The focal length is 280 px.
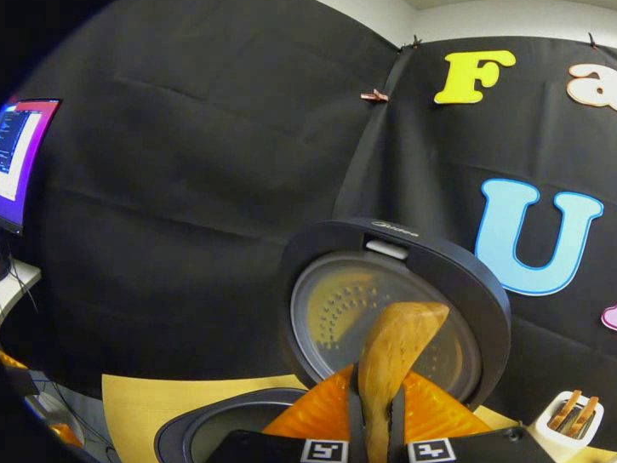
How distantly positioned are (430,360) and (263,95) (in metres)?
1.102

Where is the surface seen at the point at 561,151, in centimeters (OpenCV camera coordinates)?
(66.7, -27.6, 47.4)

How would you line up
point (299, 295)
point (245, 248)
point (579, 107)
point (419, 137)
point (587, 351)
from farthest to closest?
1. point (245, 248)
2. point (419, 137)
3. point (579, 107)
4. point (587, 351)
5. point (299, 295)

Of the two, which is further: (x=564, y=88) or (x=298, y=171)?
(x=298, y=171)

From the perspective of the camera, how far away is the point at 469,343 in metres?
0.158

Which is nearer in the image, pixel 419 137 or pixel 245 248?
pixel 419 137

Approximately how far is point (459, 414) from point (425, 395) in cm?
2.0

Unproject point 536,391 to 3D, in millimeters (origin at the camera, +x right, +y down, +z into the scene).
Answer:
(572, 493, 404)

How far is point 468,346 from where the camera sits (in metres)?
0.159

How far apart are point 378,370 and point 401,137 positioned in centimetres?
100.0

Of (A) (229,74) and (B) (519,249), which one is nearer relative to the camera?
(B) (519,249)

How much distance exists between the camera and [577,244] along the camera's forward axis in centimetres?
42.2

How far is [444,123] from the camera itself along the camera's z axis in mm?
791

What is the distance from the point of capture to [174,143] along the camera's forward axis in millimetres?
857

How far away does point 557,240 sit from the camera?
47.0 cm

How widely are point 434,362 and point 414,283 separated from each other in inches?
3.65

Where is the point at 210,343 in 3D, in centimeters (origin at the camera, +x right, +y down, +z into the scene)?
(-46.5, 54.3, 106.9)

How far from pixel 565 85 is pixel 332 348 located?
1.037 meters

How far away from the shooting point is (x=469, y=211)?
0.679 m

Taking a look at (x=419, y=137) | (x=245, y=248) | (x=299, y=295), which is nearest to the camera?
(x=299, y=295)

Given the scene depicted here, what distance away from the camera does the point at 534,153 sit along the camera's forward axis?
0.540 metres

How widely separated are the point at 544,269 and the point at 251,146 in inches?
41.96

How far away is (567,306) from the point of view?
1.357 feet
